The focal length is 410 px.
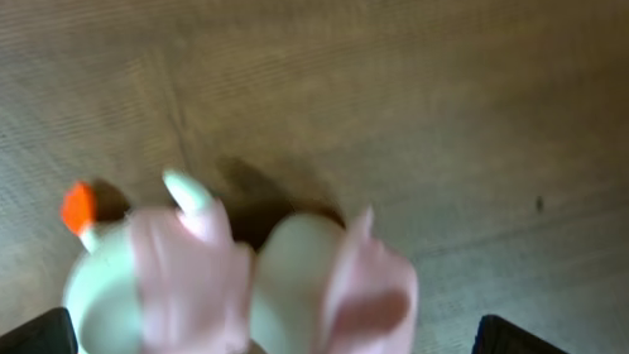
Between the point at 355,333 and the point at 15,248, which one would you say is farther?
the point at 15,248

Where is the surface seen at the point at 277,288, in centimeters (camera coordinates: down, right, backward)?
(3.2, -1.1, -11.7)

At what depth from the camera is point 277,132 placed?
154 millimetres

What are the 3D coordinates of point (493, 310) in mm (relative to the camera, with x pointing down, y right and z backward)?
(56, 75, -177)

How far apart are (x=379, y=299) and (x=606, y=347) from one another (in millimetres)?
141

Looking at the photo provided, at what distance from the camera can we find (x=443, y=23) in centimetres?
16.5

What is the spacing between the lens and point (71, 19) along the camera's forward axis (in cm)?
13.6

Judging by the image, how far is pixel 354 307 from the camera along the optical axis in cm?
11.0

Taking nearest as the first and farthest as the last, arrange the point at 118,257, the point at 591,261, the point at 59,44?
the point at 118,257
the point at 59,44
the point at 591,261

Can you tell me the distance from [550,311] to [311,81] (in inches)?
5.56

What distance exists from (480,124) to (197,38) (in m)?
0.12

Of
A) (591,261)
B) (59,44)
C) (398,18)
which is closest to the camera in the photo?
(59,44)

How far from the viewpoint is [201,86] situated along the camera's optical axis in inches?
5.79

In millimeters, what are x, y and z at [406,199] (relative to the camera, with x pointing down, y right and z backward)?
(9, 36, -166)

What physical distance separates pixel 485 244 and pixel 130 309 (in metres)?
0.14

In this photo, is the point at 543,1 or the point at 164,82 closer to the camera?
the point at 164,82

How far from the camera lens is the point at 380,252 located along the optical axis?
121mm

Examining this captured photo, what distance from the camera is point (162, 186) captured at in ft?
0.48

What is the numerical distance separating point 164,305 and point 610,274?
0.614ft

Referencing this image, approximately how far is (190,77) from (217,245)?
0.06 m

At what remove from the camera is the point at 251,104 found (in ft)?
0.50

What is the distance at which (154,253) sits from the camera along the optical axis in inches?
4.34
